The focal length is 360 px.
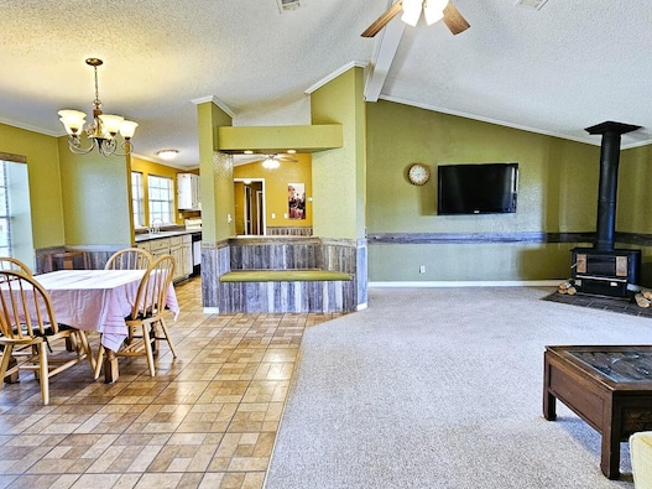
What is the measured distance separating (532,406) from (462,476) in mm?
935

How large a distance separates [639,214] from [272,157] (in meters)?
6.21

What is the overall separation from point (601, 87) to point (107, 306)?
5361 mm

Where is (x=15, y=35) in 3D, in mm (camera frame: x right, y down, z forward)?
(-2308, -1562, 2601)

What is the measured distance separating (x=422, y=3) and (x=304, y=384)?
2.77 m

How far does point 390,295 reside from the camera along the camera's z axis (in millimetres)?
5646

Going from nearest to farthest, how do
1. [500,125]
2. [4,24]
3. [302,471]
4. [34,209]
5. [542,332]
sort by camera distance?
[302,471] < [4,24] < [542,332] < [34,209] < [500,125]

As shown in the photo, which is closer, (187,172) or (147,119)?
(147,119)

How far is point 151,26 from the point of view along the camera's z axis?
2.79 metres

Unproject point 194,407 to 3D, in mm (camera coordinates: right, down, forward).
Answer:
(-902, 1117, 2550)

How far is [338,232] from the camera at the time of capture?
4.88 metres

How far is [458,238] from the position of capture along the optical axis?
6.05m

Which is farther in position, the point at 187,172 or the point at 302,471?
the point at 187,172

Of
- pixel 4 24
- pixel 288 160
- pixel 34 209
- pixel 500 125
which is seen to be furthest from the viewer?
pixel 288 160

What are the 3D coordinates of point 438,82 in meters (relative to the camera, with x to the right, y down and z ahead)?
(1.53, -2.21, 4.72)

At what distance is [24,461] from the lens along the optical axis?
2061 mm

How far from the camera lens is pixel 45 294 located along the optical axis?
2586 mm

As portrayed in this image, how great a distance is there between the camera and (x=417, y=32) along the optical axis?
11.8 ft

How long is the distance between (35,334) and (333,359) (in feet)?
7.62

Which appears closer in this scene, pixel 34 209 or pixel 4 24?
pixel 4 24

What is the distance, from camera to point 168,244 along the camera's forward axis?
20.9ft

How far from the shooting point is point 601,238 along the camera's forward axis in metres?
5.22

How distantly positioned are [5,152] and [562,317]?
272 inches
